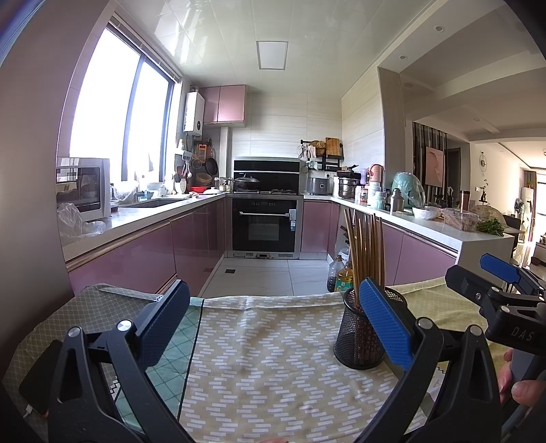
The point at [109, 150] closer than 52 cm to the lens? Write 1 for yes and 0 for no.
0
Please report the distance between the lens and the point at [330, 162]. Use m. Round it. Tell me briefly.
The depth of the point at [330, 162] is 2.83 m.
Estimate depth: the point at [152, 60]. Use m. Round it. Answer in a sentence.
The range from the camera to the point at [152, 60] is 1.29 m.
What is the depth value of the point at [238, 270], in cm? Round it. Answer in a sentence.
The point at [238, 270] appears at a camera distance of 220 cm.
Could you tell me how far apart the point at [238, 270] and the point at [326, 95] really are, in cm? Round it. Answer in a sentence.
The straight-line distance between the point at [238, 270] and the point at [326, 95] is 267 cm.
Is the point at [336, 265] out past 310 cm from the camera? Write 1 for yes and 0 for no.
0
